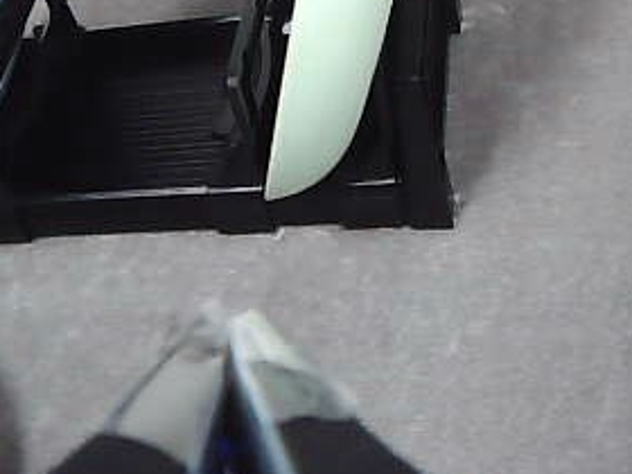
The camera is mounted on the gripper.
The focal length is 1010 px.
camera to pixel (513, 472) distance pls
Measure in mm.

326 millimeters.

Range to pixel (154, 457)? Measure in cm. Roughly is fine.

9 centimeters.

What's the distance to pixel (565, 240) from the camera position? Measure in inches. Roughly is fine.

15 inches.

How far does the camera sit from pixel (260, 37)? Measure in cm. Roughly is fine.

40 centimeters.

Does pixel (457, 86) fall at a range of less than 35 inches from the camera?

Yes.

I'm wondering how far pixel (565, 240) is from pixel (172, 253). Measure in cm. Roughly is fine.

15 centimeters.

